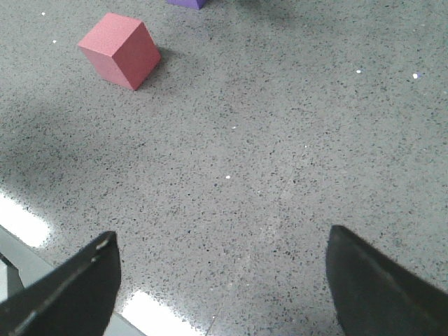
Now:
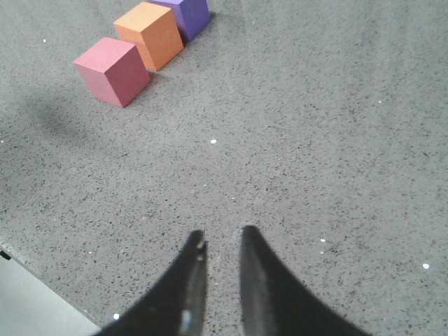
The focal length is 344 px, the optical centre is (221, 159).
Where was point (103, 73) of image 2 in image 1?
[111, 57]
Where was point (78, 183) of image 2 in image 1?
[97, 176]
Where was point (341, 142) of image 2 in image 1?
[374, 125]
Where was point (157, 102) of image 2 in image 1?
[170, 83]
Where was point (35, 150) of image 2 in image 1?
[49, 141]
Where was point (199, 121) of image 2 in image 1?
[216, 104]
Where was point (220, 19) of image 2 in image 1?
out of view
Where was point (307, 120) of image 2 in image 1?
[335, 100]
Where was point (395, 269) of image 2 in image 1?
[435, 268]
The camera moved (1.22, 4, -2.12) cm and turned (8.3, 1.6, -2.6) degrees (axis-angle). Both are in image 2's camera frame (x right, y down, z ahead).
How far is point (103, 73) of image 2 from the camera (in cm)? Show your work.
Match in image 1: (111, 57)
Lens distortion: small
Without the rotation = (111, 57) rotated by (-8.3, -1.6, 2.6) degrees = (108, 104)
Shift in y = 104 - 73 = 31 px
Pixels from centre = 104 - 159 = -55 px
Depth = (focal length * move down - pixels from centre * move ahead) / shift = (344 * 4 - (-55) * (-2.12)) / 31 = (1376 - 116.6) / 31 = 1259.4 / 31 = 40.6 cm
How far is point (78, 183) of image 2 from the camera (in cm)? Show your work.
Match in image 1: (97, 176)
Lens distortion: small
Without the rotation = (97, 176) rotated by (-8.3, -1.6, 2.6) degrees = (82, 221)
Shift in y = 221 - 183 = 38 px
Pixels from centre = 221 - 159 = 62 px
Depth = (focal length * move down - pixels from centre * move ahead) / shift = (344 * 4 - 62 * (-2.12)) / 38 = (1376 - (-131.44)) / 38 = 1507.44 / 38 = 39.7 cm
